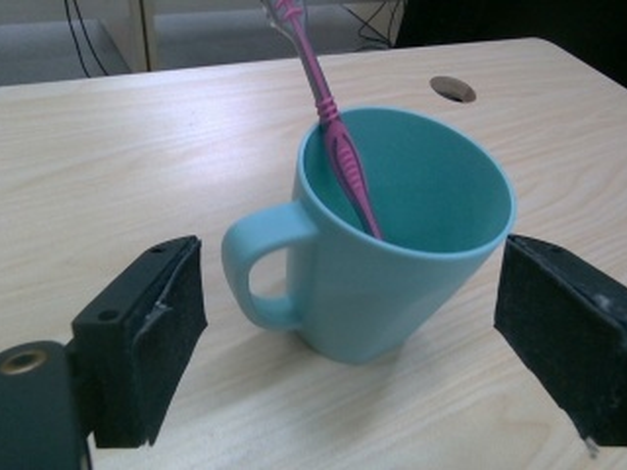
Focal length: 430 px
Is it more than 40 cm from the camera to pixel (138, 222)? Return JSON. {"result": false}
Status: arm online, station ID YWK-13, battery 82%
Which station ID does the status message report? YWK-13
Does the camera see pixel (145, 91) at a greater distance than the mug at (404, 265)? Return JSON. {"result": true}
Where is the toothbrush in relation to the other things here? Inside the mug
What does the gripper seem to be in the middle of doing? Reaching to grasp a mug
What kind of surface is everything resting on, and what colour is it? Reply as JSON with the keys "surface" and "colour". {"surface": "wood-grain tabletop", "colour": "light beige"}
